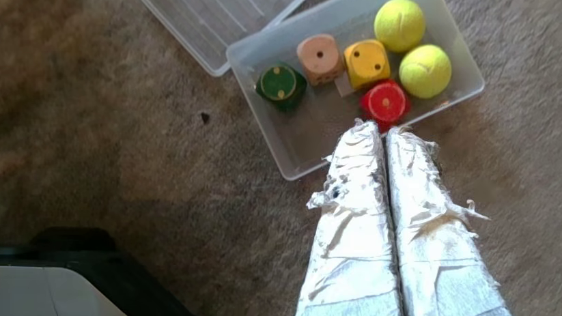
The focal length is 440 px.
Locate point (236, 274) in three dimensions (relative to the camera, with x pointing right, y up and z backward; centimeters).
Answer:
(-5.8, -15.7, -60.4)

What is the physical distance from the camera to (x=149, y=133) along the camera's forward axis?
2.076ft

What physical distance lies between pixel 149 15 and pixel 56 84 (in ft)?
0.526

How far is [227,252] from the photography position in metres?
0.608

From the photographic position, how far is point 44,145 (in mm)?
655

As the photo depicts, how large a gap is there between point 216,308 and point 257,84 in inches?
11.92

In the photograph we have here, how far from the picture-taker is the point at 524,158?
55.5 cm

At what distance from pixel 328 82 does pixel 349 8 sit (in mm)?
99

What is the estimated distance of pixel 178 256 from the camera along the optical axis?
24.33 inches

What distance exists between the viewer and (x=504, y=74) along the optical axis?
56.4cm

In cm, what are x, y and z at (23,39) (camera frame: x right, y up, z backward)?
(-35.3, 16.4, -66.7)

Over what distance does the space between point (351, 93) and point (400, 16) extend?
0.119m

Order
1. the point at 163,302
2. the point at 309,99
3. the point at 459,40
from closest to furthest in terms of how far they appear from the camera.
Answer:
the point at 163,302 → the point at 459,40 → the point at 309,99

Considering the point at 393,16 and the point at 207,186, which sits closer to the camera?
the point at 393,16

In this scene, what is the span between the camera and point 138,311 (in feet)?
1.225

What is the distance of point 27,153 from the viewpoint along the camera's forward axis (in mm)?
658

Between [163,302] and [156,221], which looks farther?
[156,221]
